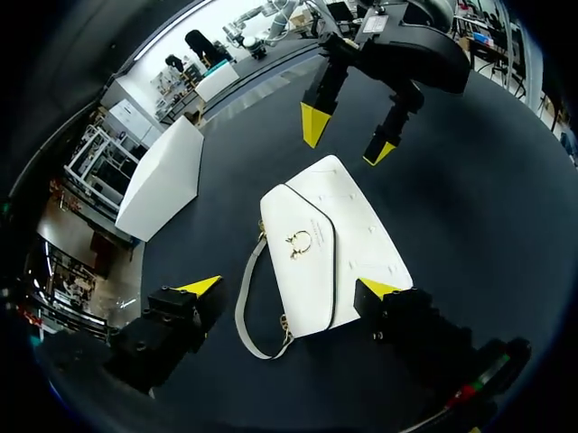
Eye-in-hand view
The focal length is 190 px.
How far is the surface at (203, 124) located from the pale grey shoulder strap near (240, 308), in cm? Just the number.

96.4

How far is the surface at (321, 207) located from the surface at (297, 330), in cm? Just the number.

14.2

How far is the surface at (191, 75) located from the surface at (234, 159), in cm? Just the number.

479.2

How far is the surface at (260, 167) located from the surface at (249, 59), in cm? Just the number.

196.3

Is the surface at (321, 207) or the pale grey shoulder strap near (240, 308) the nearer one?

surface at (321, 207)

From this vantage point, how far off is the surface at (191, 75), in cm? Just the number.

325.4

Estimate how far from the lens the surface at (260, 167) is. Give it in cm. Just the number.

41.6

